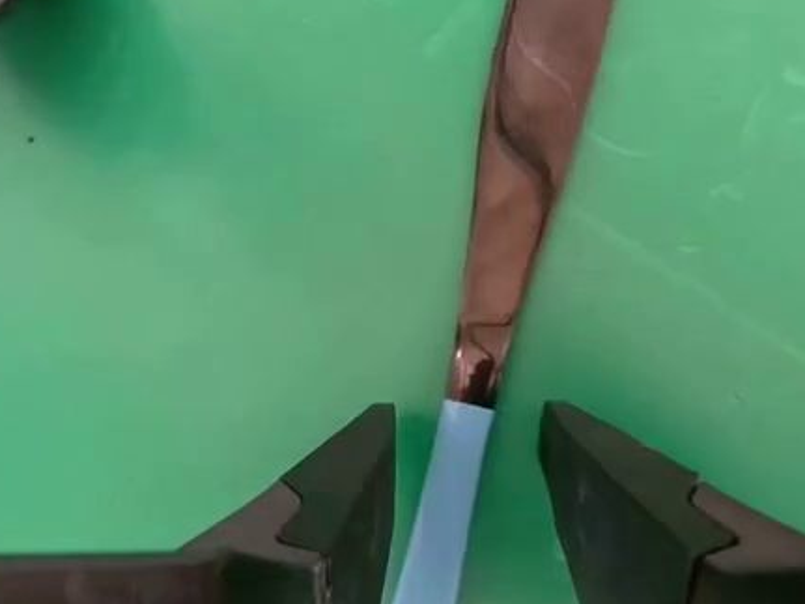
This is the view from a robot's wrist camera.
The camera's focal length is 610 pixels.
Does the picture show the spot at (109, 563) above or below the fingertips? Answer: below
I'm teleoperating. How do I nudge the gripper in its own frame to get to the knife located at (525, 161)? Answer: right by 0.3 inches / up by 1.8 inches / forward by 0.7 inches
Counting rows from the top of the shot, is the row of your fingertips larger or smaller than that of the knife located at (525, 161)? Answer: larger
